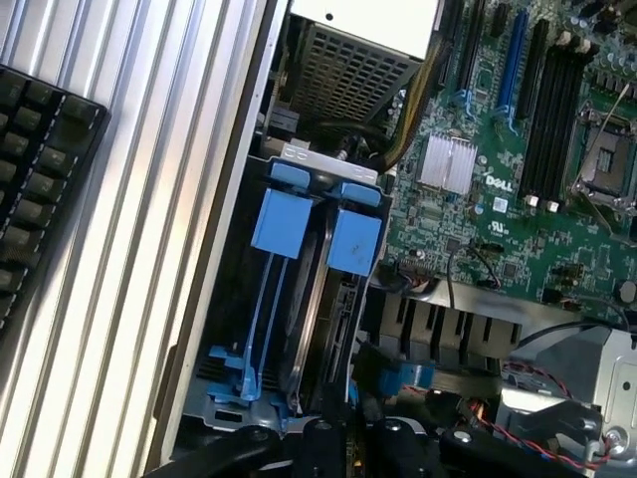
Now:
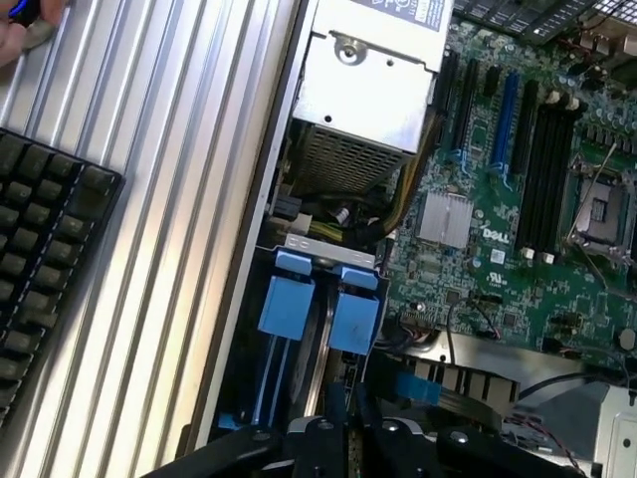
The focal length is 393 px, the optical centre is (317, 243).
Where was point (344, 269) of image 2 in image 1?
[345, 184]
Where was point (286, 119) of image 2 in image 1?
[282, 14]
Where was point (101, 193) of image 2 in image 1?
[84, 125]
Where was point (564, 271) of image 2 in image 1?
[567, 222]
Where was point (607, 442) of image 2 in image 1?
[607, 385]
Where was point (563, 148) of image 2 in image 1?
[572, 93]
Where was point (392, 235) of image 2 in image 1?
[393, 172]
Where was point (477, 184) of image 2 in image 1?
[481, 129]
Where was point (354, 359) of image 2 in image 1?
[354, 282]
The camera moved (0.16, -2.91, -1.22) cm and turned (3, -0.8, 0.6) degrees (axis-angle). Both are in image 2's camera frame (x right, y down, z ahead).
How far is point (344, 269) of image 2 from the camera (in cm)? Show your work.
Same point in image 1: (345, 184)
Lens distortion: small
Corrected for the turn = (345, 184) rotated by (-3, 0.8, -0.6) degrees = (350, 205)
Shift in y = 205 − 269 = -64 px
Pixels from centre = 205 − 243 = -38 px
Depth = (focal length × move down − pixels from centre × move ahead) ÷ shift = (393 × (-2.91) − (-38) × (-1.22)) ÷ (-64) = (-1143.63 − 46.36) ÷ (-64) = -1189.99 ÷ (-64) = 18.6 cm
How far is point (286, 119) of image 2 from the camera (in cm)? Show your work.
Same point in image 1: (282, 14)
Lens distortion: small
Corrected for the turn = (282, 14) rotated by (-3, 0.8, -0.6) degrees = (286, 41)
Shift in y = 41 − 119 = -78 px
Pixels from centre = 41 − 243 = -202 px
Depth = (focal length × move down − pixels from centre × move ahead) ÷ shift = (393 × (-2.91) − (-202) × (-1.22)) ÷ (-78) = (-1143.63 − 246.44) ÷ (-78) = -1390.07 ÷ (-78) = 17.8 cm
